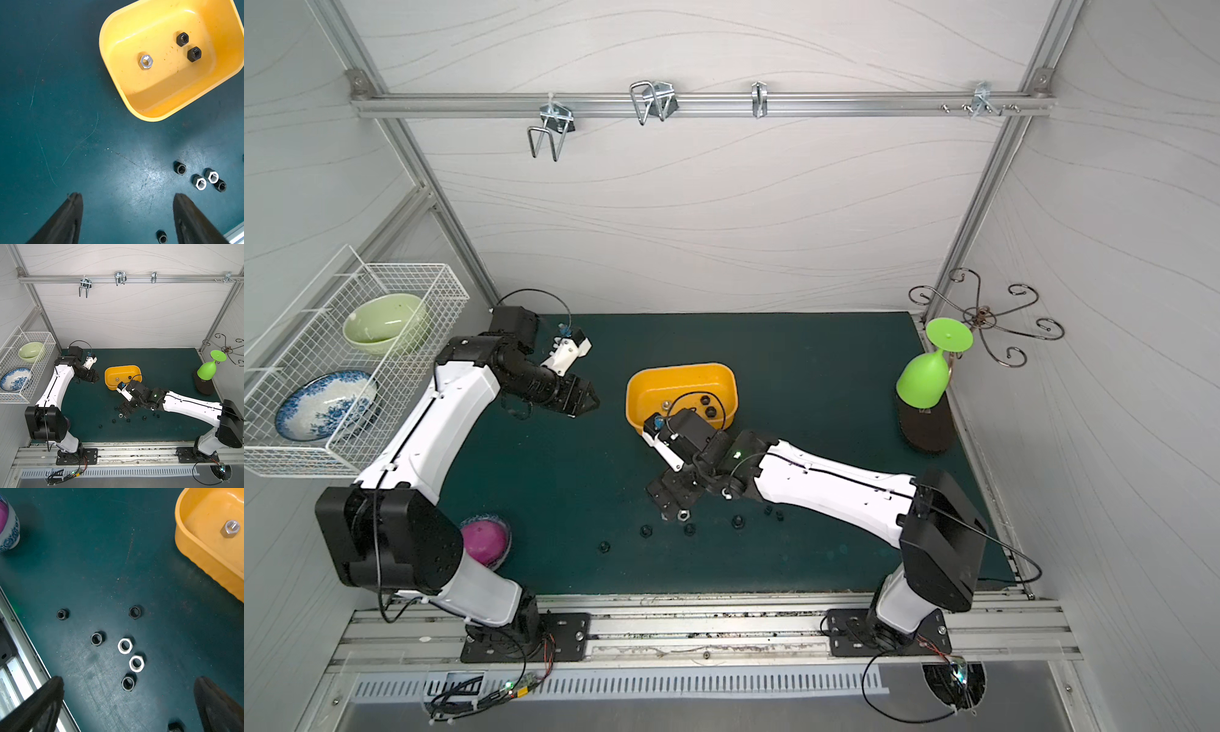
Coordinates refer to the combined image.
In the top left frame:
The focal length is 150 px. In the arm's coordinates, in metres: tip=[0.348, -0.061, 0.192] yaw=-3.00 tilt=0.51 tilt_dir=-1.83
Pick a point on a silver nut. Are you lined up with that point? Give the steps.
Silver nut: at (146, 62)
Where the gripper would land: (108, 147)
Offset right in the image: about 0.073 m
Offset up in the image: about 0.154 m
Image right, in the arm's axes = (cos(yaw), sin(yaw)) = (cos(-3.00), sin(-3.00)) = (-0.990, -0.141)
Image up, in the arm's axes = (-sin(yaw), cos(yaw)) = (0.141, -0.990)
Move = offset right * image right + offset up * image up = 0.073 * (-0.990, -0.141) + 0.154 * (0.141, -0.990) = (-0.051, -0.163) m
New position = tip + move = (0.348, -0.061) + (-0.051, -0.163) = (0.297, -0.224) m
Length of the move = sqrt((-0.051)^2 + (-0.163)^2) = 0.171 m
Lined up (within 0.02 m)? 0.171 >= 0.02, so no
